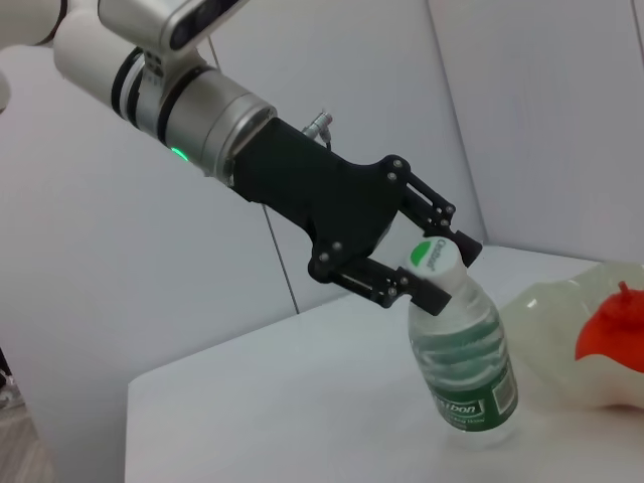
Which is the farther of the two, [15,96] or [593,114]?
[15,96]

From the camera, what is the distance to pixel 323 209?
351 mm

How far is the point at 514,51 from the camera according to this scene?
0.784 meters

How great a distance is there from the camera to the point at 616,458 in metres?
0.391

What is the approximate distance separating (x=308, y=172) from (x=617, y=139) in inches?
18.14

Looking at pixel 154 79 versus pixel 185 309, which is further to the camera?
pixel 185 309

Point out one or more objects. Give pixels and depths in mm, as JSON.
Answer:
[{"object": "orange", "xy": [608, 321], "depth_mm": 450}, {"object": "translucent fruit plate", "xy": [564, 301], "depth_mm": 547}]

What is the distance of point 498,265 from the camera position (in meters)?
0.865

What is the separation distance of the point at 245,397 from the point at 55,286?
0.334 m

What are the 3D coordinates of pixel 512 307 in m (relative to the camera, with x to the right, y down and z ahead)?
(0.163, 0.057, 0.543)

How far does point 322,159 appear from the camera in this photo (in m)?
0.358

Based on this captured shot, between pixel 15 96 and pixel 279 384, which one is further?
pixel 15 96

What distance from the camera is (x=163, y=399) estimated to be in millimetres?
732

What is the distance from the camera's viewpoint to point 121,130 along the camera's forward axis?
0.826m

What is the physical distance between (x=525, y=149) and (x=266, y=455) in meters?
0.539

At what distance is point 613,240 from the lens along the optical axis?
732 millimetres

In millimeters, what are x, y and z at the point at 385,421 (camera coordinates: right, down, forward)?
(49, 152, 523)

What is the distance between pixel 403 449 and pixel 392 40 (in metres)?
0.654
